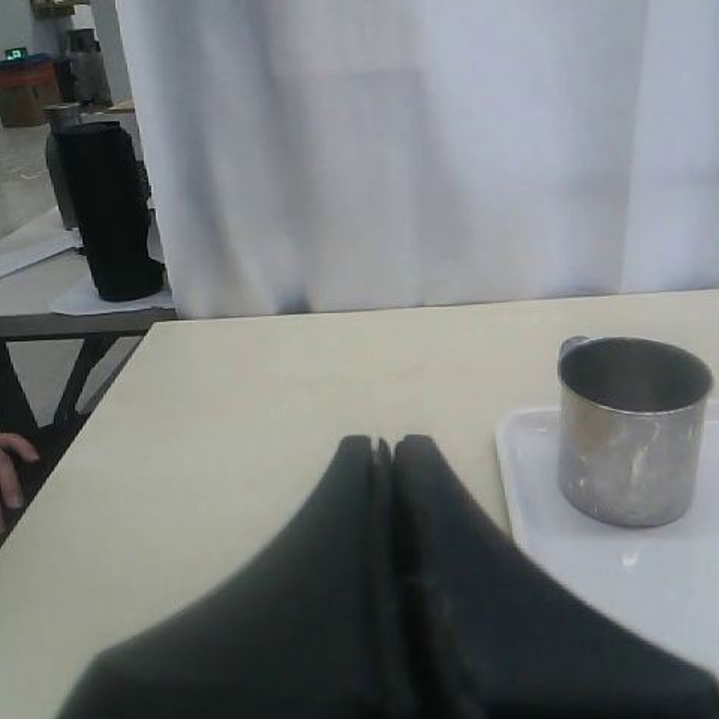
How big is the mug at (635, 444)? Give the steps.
Real span ≈ 11.4 cm
Edge pixels: (635, 337), (635, 526)
Span in pixels = 526 − 337 = 189 px
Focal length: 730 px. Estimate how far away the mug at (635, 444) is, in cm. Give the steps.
Distance from the camera = focal length × real span ÷ span in pixels = 730 × 11.4 ÷ 189 = 44.0 cm
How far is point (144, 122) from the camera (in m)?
0.657
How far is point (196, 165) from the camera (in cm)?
67.6
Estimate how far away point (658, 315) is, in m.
0.686
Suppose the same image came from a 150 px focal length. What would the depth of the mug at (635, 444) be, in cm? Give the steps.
Distance from the camera = focal length × real span ÷ span in pixels = 150 × 11.4 ÷ 189 = 9.0 cm
